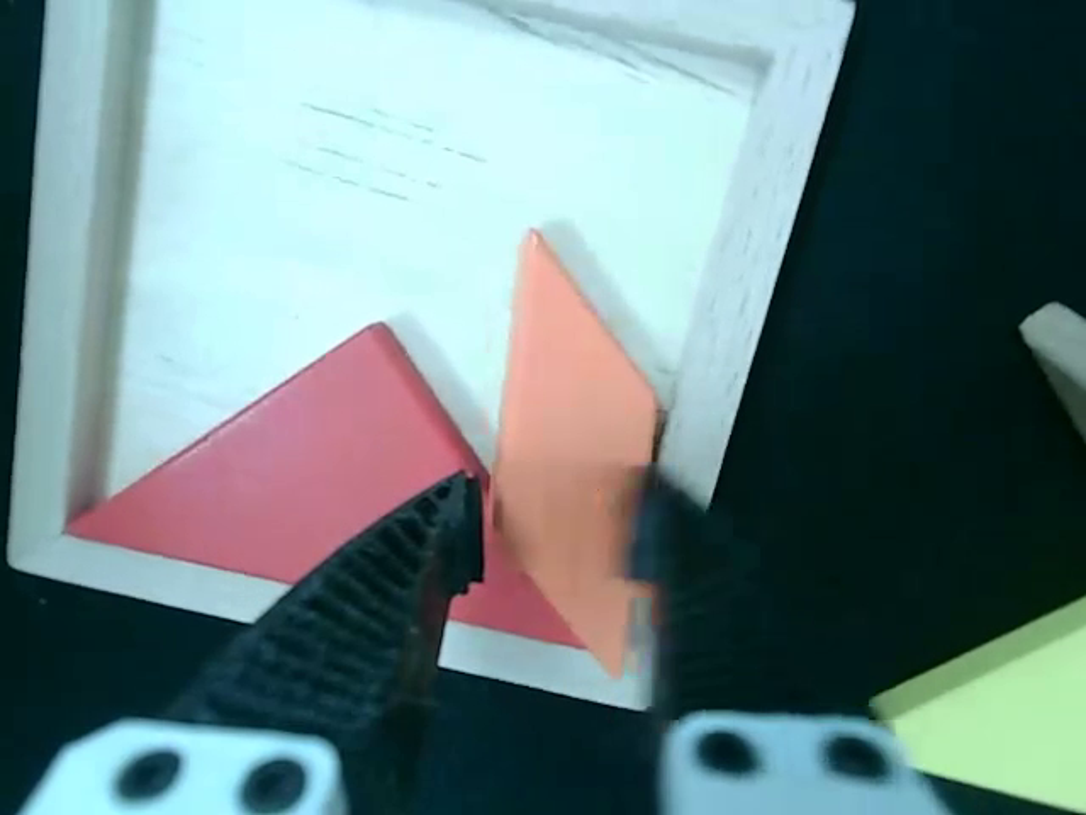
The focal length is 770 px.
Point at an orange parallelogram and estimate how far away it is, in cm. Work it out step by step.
Position in the image: (570, 449)
Endpoints: (497, 448), (653, 457)
Apparent size = √((653 − 497)² + (457 − 448)²) = 156 px
True size ≈ 2.8 cm
Depth = focal length × true size ÷ apparent size = 770 × 2.8 ÷ 156 = 13.8 cm
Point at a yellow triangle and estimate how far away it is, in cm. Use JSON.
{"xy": [1000, 712], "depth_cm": 14.5}
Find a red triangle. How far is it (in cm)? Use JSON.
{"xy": [289, 466], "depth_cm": 14.2}
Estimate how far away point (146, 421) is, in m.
0.15
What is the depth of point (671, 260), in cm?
13.5
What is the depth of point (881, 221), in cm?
13.4
